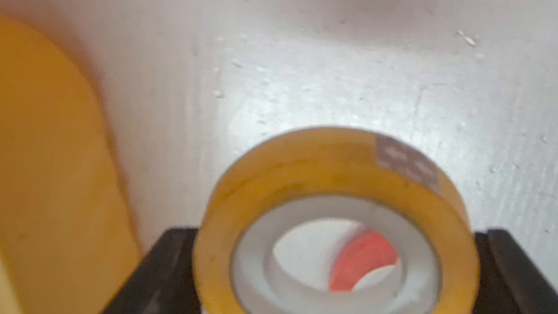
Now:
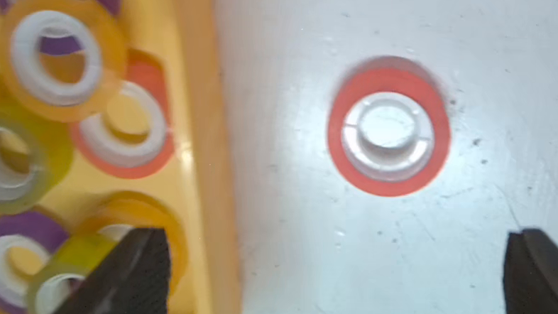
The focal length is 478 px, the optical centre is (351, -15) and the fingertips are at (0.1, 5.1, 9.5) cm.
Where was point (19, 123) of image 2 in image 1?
out of view
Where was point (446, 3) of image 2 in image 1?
[470, 155]
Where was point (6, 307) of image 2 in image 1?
out of view
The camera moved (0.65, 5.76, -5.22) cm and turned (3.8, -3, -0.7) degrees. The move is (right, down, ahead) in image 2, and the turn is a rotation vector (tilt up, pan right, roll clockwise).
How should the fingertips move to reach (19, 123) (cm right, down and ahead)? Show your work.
Same point in image 1: out of view, so can't triangulate
Estimated depth ~ 21.7 cm
Right of the camera ~ -15.1 cm
Down from the camera ~ 5.9 cm
From the fingertips = (right, down, depth) - fingertips = (-15.1, 5.9, 21.7) - (0.1, 5.1, 9.5) = (-15.2, 0.8, 12.2) cm
Between the fingers? no
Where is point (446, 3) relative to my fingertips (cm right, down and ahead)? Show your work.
Same point in image 1: (470, 155)
Lens distortion: small
Without the rotation = (470, 155) rotated by (-3.8, 3, 0.7) degrees = (498, 196)
Disparity in y = 196 - 3 = 193 px
Pixels from centre = 196 - (-15) = 211 px
Depth = (focal length * move down - pixels from centre * move ahead) / disparity = (478 * 5.76 - 211 * (-5.22)) / 193 = (2753.28 - (-1101.42)) / 193 = 3854.7 / 193 = 20.0 cm
Right of the camera = (x - centre x) * depth / focal length = (446 - 351) * 20.0 / 478 = 4.0 cm
Down from the camera = (y - centre y) * depth / focal length = (3 - (-15)) * 20.0 / 478 = 0.8 cm
From the fingertips = (right, down, depth) - fingertips = (4.0, 0.8, 20.0) - (0.1, 5.1, 9.5) = (3.9, -4.3, 10.5) cm
Between the fingers? no
